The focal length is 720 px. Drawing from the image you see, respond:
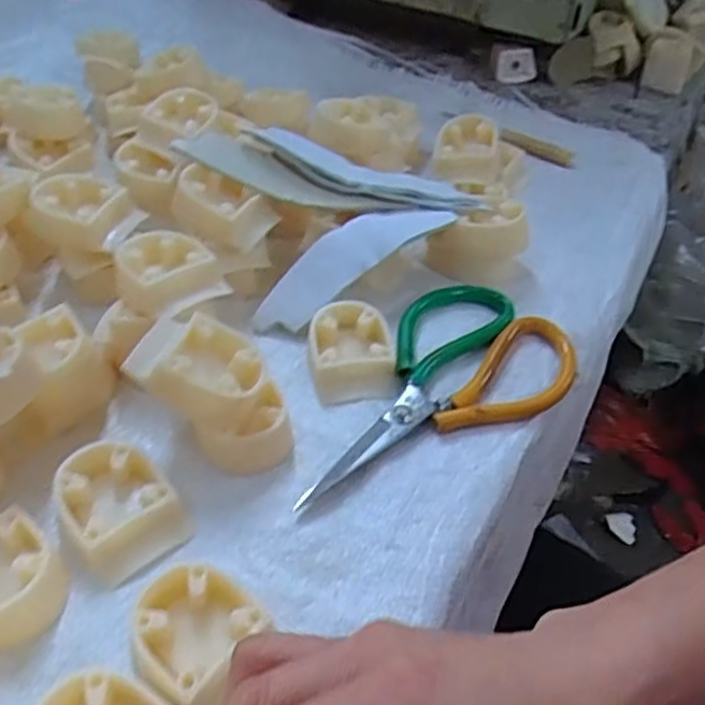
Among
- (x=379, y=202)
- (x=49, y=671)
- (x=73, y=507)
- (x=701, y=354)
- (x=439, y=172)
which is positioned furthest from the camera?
(x=701, y=354)

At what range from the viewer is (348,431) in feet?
1.241

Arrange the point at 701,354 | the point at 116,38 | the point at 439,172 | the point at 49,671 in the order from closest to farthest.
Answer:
1. the point at 49,671
2. the point at 439,172
3. the point at 116,38
4. the point at 701,354

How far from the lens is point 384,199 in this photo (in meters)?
0.454

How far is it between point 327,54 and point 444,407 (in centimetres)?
46.5

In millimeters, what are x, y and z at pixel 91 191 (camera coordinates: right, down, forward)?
(-160, -99, 440)

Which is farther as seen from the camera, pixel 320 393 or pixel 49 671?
pixel 320 393

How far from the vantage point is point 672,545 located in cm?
116.4

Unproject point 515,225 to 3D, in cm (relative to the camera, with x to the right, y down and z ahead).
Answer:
(10.3, -8.1, 45.4)

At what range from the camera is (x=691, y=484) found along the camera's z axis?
4.099ft

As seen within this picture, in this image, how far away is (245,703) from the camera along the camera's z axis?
210 millimetres

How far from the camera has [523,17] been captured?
697 millimetres

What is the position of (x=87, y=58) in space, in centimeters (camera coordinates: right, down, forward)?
(-22.6, -25.0, 61.2)

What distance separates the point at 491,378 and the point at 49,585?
0.250m

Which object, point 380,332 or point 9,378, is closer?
point 9,378

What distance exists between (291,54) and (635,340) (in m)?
0.688

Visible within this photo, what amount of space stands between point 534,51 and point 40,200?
20.26 inches

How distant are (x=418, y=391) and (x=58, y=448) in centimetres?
19.2

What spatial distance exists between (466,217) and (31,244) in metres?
0.278

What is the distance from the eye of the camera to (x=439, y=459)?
1.204 ft

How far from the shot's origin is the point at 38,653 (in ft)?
0.952

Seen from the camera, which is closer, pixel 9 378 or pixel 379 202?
pixel 9 378

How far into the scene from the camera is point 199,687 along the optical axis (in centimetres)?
26.6
